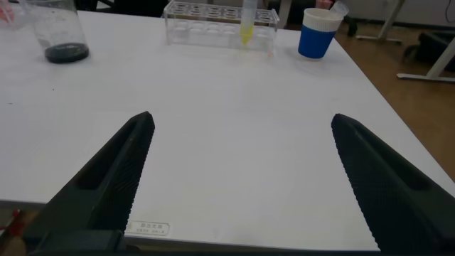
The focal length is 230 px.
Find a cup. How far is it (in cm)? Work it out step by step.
Location: (323, 20)
Opposite edges: (301, 31), (333, 36)
Size in pixels = √((333 - 301)² + (36 - 31)²) = 32 px
Real size ≈ 6.3 cm
Depth = focal length × real size / size in pixels = 230 × 6.3 / 32 = 45.3 cm
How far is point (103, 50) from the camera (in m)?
0.48
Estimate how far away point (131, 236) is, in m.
0.21
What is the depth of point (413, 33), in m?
3.07
